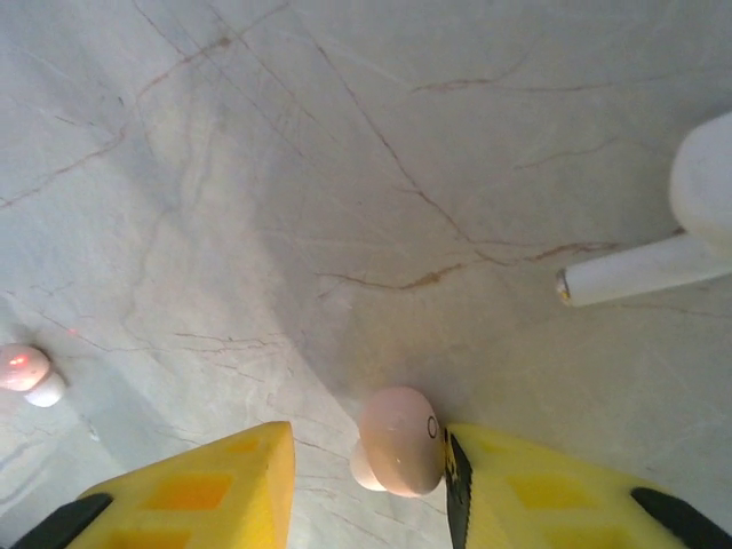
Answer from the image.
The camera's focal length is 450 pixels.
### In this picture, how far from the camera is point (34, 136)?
~11.0 cm

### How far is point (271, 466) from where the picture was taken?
~7.4 cm

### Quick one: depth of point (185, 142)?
~9.0 cm

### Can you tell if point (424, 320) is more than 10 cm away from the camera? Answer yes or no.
no

